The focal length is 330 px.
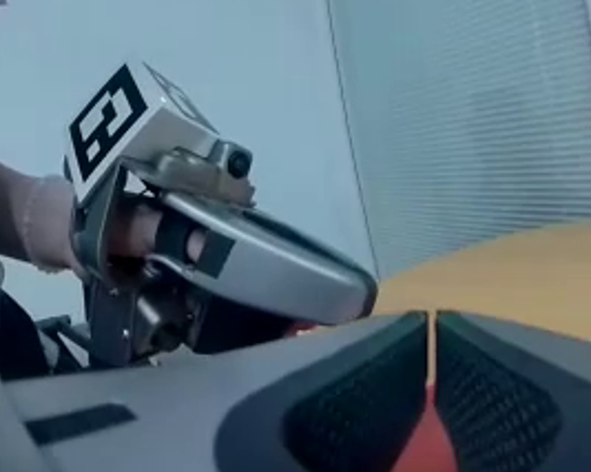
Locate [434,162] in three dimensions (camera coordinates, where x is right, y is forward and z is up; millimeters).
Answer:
(449, 1019, 231)

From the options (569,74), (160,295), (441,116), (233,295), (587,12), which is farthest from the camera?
(441,116)

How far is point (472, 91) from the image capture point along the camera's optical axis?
0.796m

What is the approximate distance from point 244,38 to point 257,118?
364 millimetres

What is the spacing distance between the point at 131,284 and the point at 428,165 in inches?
40.70

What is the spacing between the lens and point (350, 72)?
1.267 meters

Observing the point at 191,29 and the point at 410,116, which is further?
the point at 191,29

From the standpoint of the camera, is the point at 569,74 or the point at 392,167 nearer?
the point at 569,74

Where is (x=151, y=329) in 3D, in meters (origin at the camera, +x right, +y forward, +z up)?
(-0.078, 0.193, -0.051)

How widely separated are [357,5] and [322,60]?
0.321 m

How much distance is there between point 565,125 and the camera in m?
0.587

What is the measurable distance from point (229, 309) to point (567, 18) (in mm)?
863

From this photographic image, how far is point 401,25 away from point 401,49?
3.40 inches

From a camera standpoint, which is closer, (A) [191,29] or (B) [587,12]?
(B) [587,12]

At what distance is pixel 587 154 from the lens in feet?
1.851

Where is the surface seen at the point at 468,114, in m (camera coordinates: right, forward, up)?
(0.490, 0.836, 0.346)

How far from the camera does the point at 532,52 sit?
0.589m

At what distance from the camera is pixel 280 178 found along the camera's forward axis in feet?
4.830

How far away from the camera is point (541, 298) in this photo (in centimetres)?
40.9

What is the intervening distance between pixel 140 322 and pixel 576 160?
87.0 cm

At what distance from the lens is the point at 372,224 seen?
4.764ft

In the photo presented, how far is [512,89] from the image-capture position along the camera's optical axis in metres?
0.679

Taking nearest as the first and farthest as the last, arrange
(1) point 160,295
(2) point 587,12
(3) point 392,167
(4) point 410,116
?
1. (1) point 160,295
2. (2) point 587,12
3. (4) point 410,116
4. (3) point 392,167
